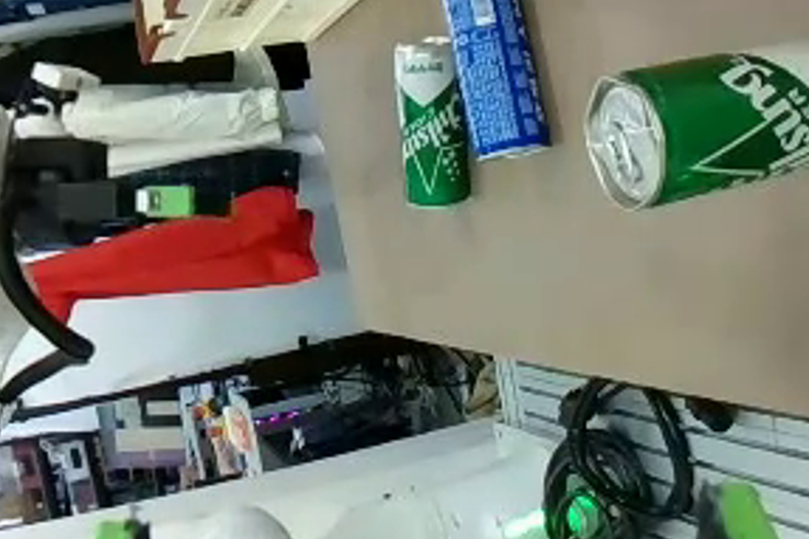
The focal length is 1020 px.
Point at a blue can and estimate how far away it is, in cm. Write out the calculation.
Position in the image: (497, 71)
Endpoints: (458, 68), (530, 53)
Apparent size = √((530 - 458)² + (68 - 53)²) = 74 px
Actual size ≈ 5.1 cm
Depth = focal length · actual size / apparent size = 1020 · 5.1 / 74 = 70.3 cm
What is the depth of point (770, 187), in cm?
49.5
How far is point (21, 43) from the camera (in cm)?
204.4
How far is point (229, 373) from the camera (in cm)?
282.1
